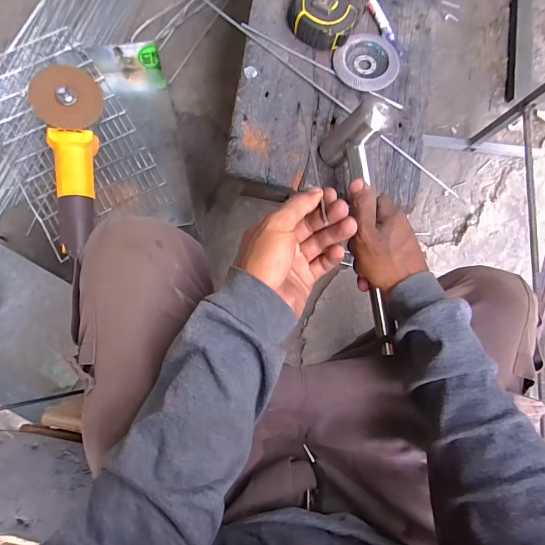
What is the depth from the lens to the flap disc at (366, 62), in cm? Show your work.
Opposite edges: (332, 62), (400, 62)
Real size across the line of sight: about 8.6 cm
Size in pixels = 400 - 332 = 68 px
Focal length: about 360 px
Distance from the camera = focal length * real size / size in pixels = 360 * 8.6 / 68 = 45.5 cm
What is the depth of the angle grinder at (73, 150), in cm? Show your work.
Opposite edges: (38, 71), (79, 256)
Real size across the line of sight: about 30.1 cm
Size in pixels = sqrt((79 - 38)^2 + (256 - 71)^2) = 189 px
Distance from the camera = focal length * real size / size in pixels = 360 * 30.1 / 189 = 57.3 cm
